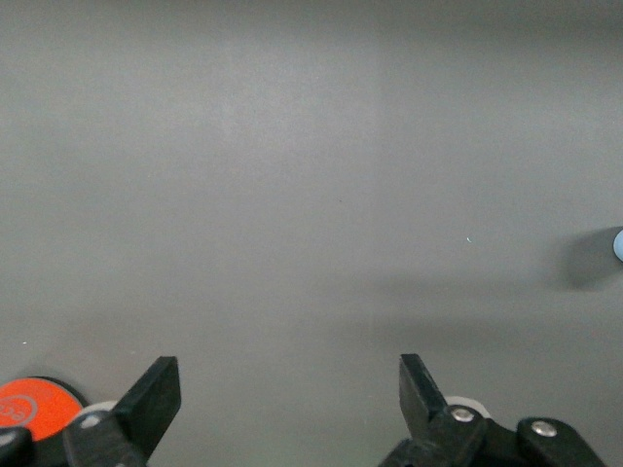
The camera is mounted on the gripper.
### Say the depth of the orange-red can @ (34,408). Tell me briefly.
The z-distance from the camera to the orange-red can @ (34,408) is 55.4 cm.

### I need to know if pixel (171,27) is closer than 70 cm to the camera. Write 1 for yes and 0 for no.
1

### Tell me how far into the scene pixel (524,315) sits, measured from the camera. Tell me briefly.
Along the camera's viewing axis, pixel (524,315) is 54.2 cm out.

